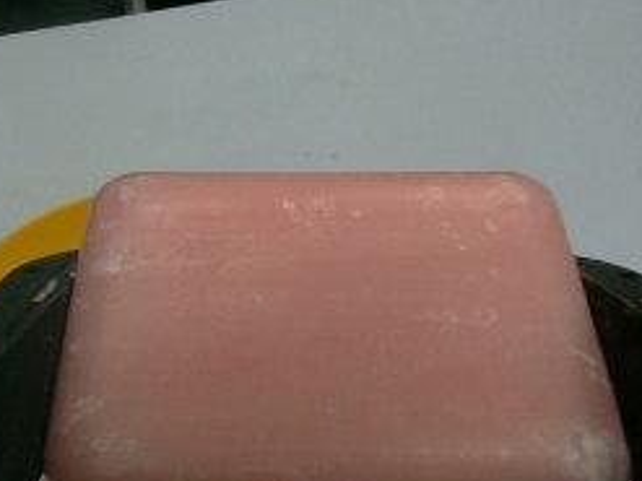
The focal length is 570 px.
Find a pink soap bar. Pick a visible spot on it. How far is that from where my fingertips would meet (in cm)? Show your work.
Where the fingertips would meet: at (310, 287), depth ≈ 11.4 cm
Pink soap bar: at (333, 370), depth ≈ 7.2 cm
Forward = object depth - fingertip depth = 7.2 - 11.4 = -4.2 cm
Right of the fingertips ≈ 0.0 cm
Down from the fingertips ≈ 0.8 cm
Total distance = √(forward² + right² + down²) = √((-4.2)² + 0.0² + 0.8²) = 4.3 cm
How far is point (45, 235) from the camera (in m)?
0.200
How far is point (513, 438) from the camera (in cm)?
6.8
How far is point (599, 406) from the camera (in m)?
0.071
